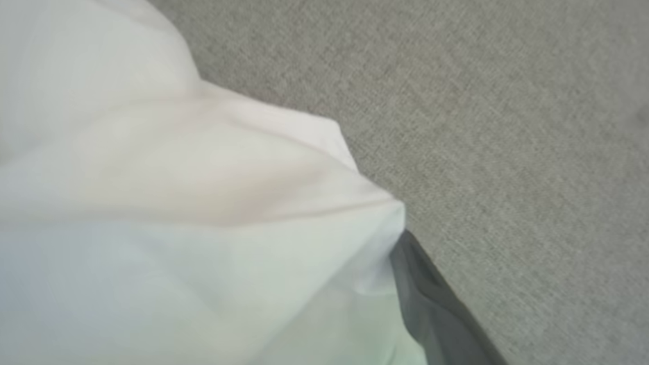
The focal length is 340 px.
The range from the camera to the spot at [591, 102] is 13.8 cm.
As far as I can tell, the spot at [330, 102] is 10.6 cm from the camera.
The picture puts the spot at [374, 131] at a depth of 11.0 cm.
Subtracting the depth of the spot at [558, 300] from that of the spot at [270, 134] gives -2.2 cm.
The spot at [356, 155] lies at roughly 10.7 cm from the camera.
